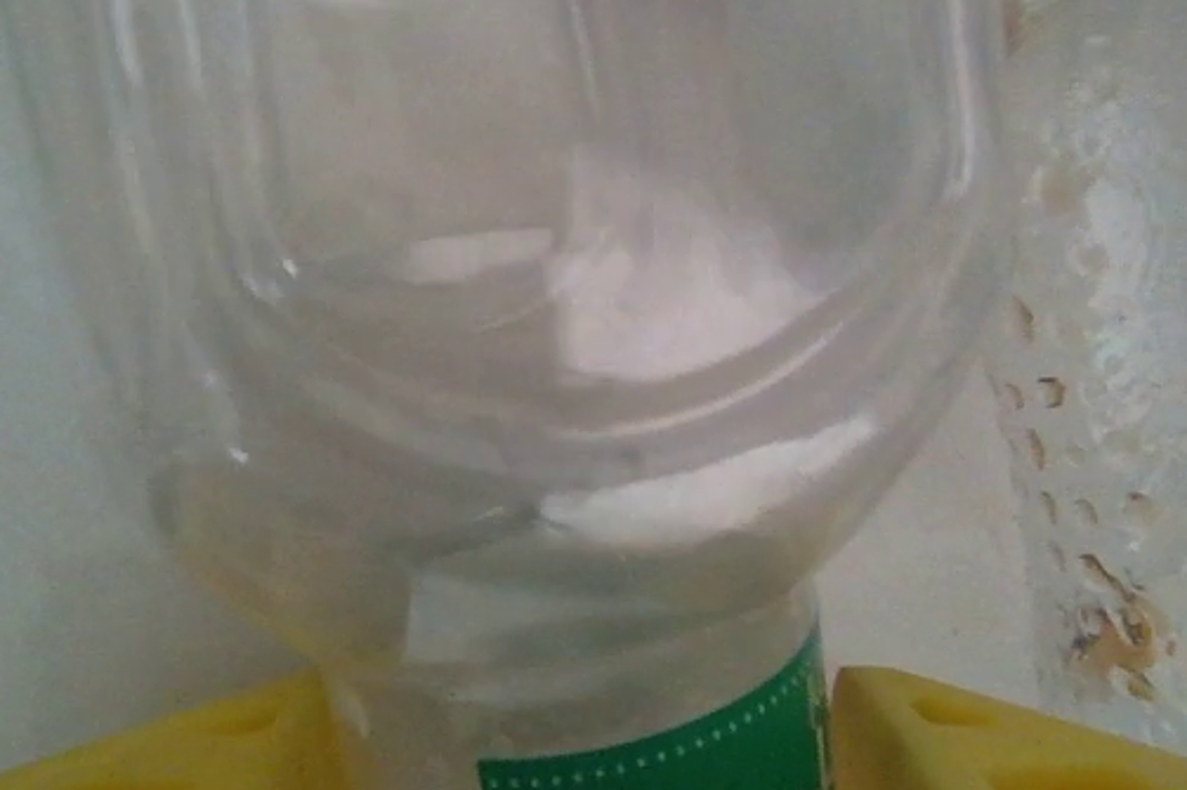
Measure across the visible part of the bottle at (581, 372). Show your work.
Real span ~ 10.1 cm
Edges: (112, 372), (959, 372)
Span in pixels = 959 - 112 = 847 px
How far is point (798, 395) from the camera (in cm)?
12.1
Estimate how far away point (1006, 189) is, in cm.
12.2
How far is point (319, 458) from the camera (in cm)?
10.3
